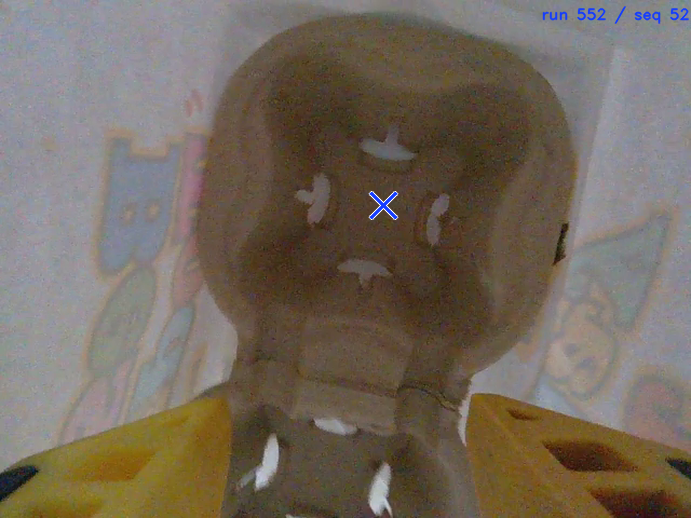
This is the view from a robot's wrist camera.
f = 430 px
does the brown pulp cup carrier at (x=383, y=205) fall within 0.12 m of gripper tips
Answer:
Yep
